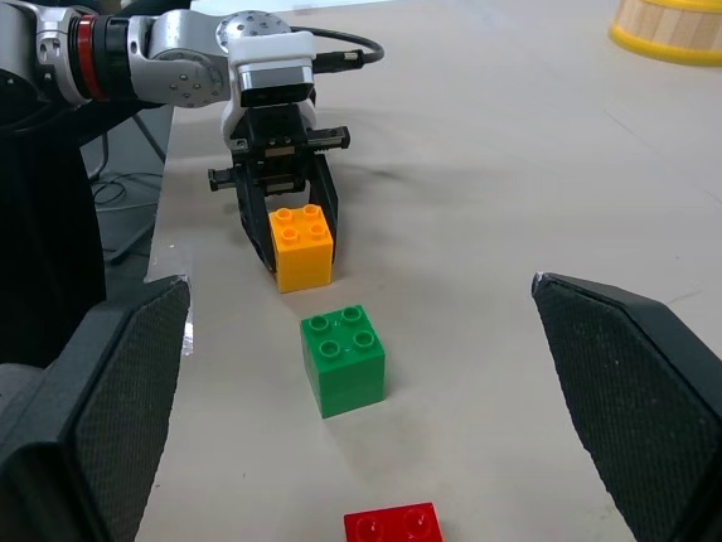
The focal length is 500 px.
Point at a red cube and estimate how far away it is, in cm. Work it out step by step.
Position in the image: (403, 523)
Endpoints: (344, 522), (437, 522)
Size in the image = 437 - 344 = 93 px
Physical size ≈ 3.0 cm
Depth = focal length × physical size / size in the image = 500 × 3.0 / 93 = 16.1 cm
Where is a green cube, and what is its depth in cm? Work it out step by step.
Position in the image: (344, 356)
Endpoints: (330, 313), (358, 406)
Size in the image = √((358 - 330)² + (406 - 313)²) = 97 px
Physical size ≈ 4.4 cm
Depth = focal length × physical size / size in the image = 500 × 4.4 / 97 = 22.7 cm
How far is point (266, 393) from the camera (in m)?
0.237
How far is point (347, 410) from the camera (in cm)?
22.6
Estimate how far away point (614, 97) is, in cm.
45.8
